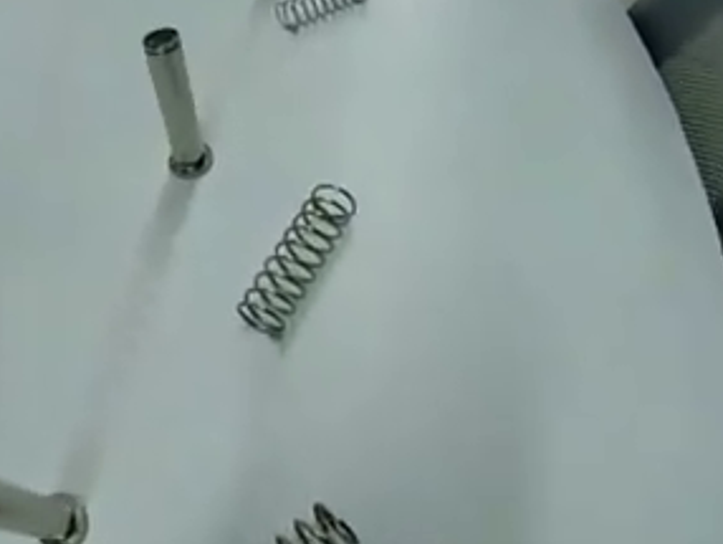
I need to know: is the point at (284, 99) nearer the camera than the point at (291, 236) is? Return a boolean.
false
Which of these two is further from the camera: the point at (575, 21), the point at (428, 294)?
point at (575, 21)
The point at (319, 469) from the point at (575, 21), distance? Measure in cm. Round it.
29
Which lies at the greater depth: the point at (241, 218) or the point at (509, 112)?
point at (509, 112)
